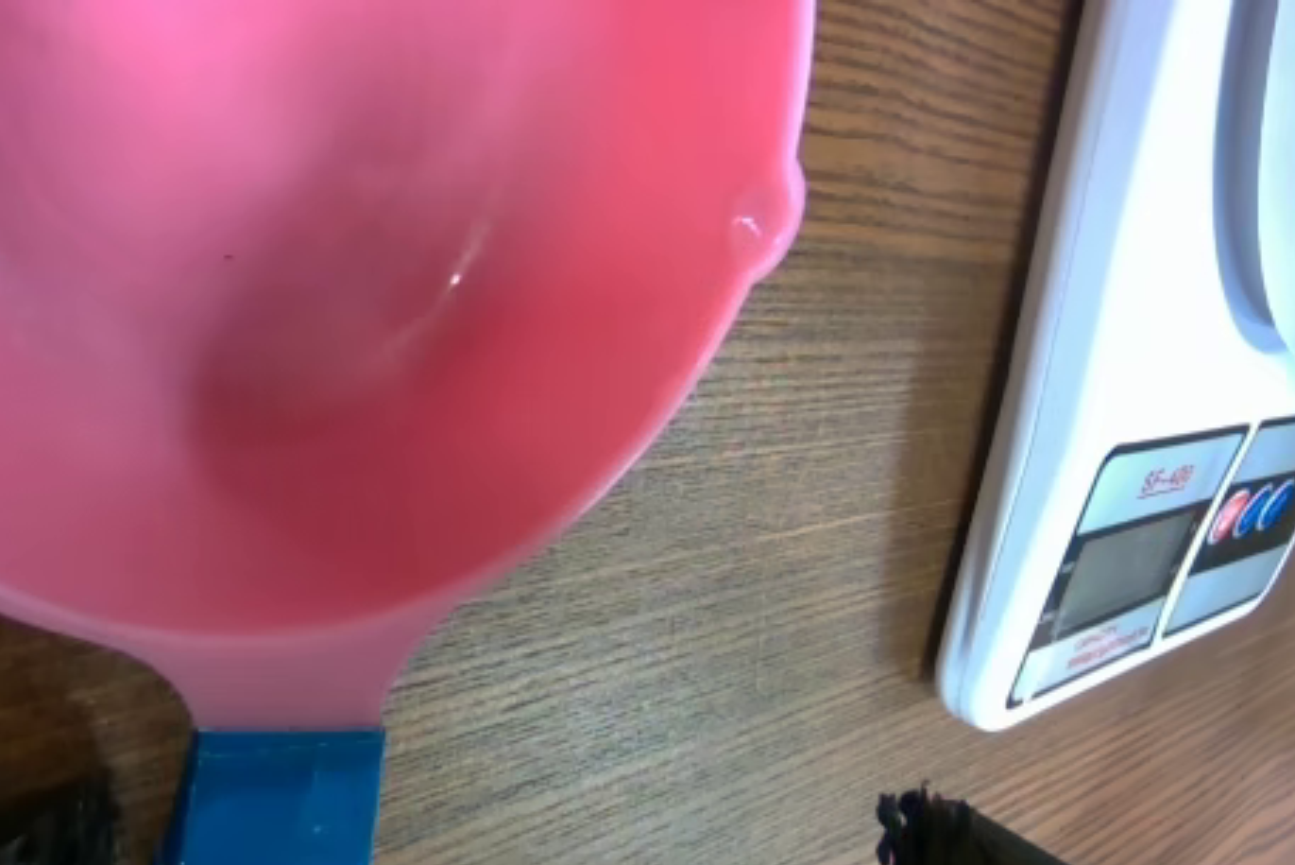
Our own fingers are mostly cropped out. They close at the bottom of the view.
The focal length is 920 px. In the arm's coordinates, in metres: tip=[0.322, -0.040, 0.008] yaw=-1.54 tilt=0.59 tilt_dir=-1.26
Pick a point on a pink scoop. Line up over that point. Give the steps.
Pink scoop: at (205, 302)
Going straight down, the gripper lands at: (394, 724)
Offset right in the image ≈ -0.020 m
Offset up in the image ≈ 0.054 m
Image right, in the arm's axes = (cos(yaw), sin(yaw)) = (cos(-1.54), sin(-1.54)) = (0.031, -1.000)
Image up, in the arm's axes = (-sin(yaw), cos(yaw)) = (1.000, 0.031)
Move = offset right × image right + offset up × image up = -0.020 × (0.031, -1.000) + 0.054 × (1.000, 0.031) = (0.053, 0.022) m
Goal = tip + move = (0.322, -0.040) + (0.053, 0.022) = (0.375, -0.018) m
Distance to move = √(0.053² + 0.022²) = 0.057 m
Lined up before moving (within 0.02 m)? 0.057 ≥ 0.02, so no
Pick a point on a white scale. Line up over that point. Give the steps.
White scale: at (1217, 313)
Going straight down, the gripper lands at: (394, 724)
Offset right in the image ≈ 0.158 m
Offset up in the image ≈ 0.047 m
Image right, in the arm's axes = (cos(yaw), sin(yaw)) = (cos(-1.54), sin(-1.54)) = (0.031, -1.000)
Image up, in the arm's axes = (-sin(yaw), cos(yaw)) = (1.000, 0.031)
Move = offset right × image right + offset up × image up = 0.158 × (0.031, -1.000) + 0.047 × (1.000, 0.031) = (0.052, -0.157) m
Goal = tip + move = (0.322, -0.040) + (0.052, -0.157) = (0.374, -0.197) m
Distance to move = √(0.052² + (-0.157)²) = 0.165 m
Lined up before moving (within 0.02 m)? 0.165 ≥ 0.02, so no
